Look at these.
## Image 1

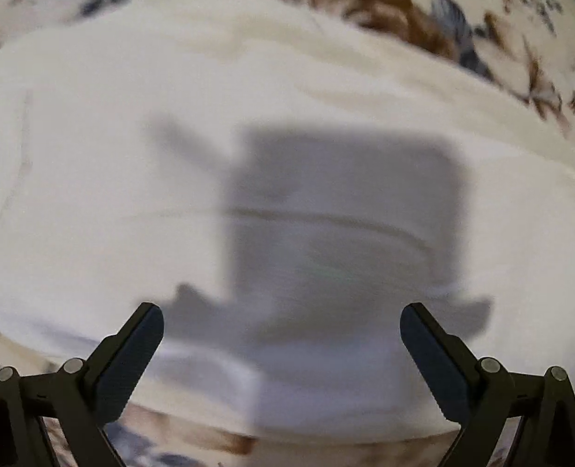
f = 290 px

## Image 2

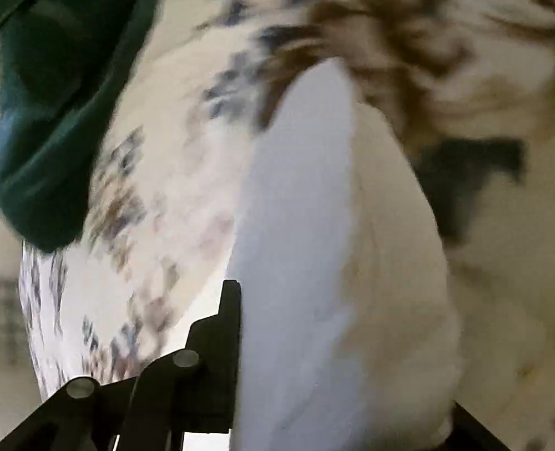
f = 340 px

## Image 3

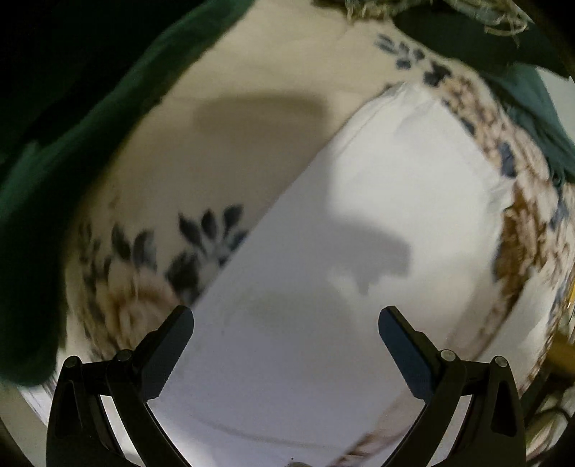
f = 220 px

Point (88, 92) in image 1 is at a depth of 128 mm.
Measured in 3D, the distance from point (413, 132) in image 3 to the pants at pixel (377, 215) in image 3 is 74 mm.
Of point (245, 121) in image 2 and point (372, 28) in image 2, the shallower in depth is point (372, 28) in image 2.
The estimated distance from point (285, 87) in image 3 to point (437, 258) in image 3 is 167 mm.
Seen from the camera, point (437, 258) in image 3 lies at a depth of 136 mm.
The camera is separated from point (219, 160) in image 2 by 277 mm.
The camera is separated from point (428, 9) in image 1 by 132 mm.
